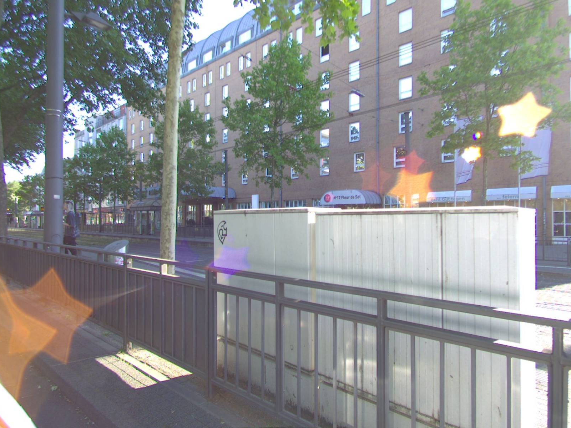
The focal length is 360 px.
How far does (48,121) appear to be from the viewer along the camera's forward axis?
19.2 feet

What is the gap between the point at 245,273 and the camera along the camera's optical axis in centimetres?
1097

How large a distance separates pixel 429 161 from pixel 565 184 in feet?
28.2

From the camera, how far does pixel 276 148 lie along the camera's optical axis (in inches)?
825

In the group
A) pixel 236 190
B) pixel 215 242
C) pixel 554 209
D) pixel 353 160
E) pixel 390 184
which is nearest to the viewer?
pixel 215 242

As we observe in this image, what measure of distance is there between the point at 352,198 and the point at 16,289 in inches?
995

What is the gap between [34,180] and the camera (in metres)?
66.6

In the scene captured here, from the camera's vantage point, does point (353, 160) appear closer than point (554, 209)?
No

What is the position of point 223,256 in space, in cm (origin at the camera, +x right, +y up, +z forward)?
(-285, -192, 1636)

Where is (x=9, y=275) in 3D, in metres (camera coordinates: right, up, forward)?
(-5.64, -1.22, 7.14)

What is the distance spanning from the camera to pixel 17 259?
22.2ft

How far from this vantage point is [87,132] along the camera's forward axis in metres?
25.5

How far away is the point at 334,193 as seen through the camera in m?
30.8

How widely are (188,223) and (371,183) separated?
2704 centimetres

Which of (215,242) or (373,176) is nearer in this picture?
(215,242)

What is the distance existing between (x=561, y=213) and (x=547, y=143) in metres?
11.6

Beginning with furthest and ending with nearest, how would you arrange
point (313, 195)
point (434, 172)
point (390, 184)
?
point (313, 195) > point (390, 184) > point (434, 172)

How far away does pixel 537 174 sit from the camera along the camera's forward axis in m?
19.4

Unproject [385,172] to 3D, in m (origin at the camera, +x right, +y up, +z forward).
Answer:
(8.57, 3.45, 30.72)

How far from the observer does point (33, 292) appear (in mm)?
6552

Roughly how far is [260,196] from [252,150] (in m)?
20.7

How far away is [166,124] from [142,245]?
77.4 ft

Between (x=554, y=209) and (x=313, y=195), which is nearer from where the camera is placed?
(x=554, y=209)
